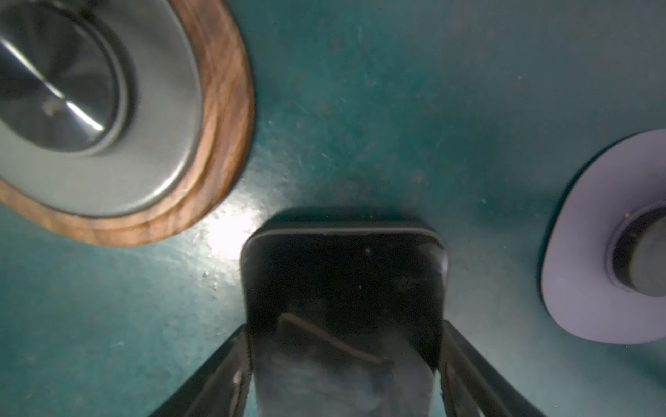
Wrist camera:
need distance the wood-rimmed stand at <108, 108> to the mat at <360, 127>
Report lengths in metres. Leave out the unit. 0.074
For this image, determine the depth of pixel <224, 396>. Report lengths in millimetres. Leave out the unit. 79
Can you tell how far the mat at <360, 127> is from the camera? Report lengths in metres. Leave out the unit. 0.082
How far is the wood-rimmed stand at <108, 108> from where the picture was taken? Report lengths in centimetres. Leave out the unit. 6.6
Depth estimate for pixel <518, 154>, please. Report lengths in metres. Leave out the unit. 0.086
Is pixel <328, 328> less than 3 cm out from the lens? no
